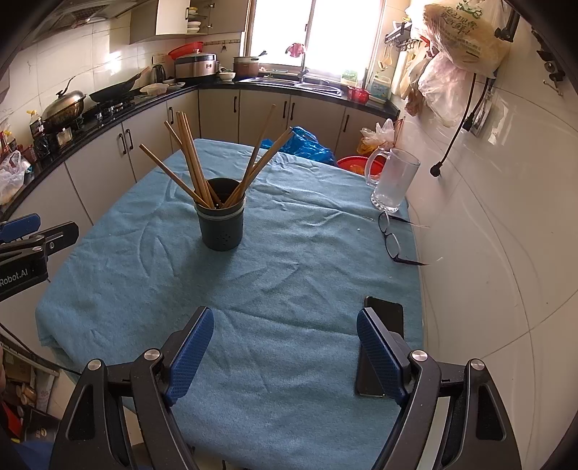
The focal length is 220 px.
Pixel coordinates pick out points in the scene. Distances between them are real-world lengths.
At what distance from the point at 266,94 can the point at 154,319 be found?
1492 millimetres

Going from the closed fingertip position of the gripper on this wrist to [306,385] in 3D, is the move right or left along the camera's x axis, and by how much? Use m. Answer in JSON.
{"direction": "right", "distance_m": 0.027}

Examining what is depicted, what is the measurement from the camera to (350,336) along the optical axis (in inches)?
11.97

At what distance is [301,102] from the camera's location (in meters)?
1.224

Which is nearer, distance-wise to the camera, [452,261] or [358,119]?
[452,261]

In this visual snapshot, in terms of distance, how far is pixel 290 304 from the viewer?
32.9 cm

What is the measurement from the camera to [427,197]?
64.9 centimetres

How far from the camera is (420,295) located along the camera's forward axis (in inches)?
14.40

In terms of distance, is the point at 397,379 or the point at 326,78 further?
the point at 326,78

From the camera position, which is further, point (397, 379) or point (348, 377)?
point (348, 377)

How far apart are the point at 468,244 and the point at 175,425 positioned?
1.918 feet

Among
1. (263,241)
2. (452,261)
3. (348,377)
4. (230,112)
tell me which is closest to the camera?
(348,377)

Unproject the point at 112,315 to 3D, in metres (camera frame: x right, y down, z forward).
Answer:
(-0.271, 0.104, 0.260)

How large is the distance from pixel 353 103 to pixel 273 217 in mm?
1202

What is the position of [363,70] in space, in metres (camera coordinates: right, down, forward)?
(0.652, -1.493, 1.314)

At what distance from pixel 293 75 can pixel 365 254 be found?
1.825 metres

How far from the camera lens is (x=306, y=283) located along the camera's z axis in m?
0.355

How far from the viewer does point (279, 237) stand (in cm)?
41.3

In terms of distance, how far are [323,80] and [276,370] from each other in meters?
1.947

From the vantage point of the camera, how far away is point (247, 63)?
1.306 metres

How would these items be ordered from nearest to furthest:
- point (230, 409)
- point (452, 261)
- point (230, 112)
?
point (230, 409)
point (452, 261)
point (230, 112)

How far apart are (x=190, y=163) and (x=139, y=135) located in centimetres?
109.0

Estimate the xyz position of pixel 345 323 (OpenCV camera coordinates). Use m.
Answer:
(0.093, 0.112, 0.319)

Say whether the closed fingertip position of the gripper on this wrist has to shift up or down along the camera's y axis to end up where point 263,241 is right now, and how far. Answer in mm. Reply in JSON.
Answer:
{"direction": "up", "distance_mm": 51}

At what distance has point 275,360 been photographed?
270 mm

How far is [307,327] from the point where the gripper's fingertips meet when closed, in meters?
0.197

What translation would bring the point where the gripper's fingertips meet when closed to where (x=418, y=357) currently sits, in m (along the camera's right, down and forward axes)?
(0.054, 0.008, -0.058)
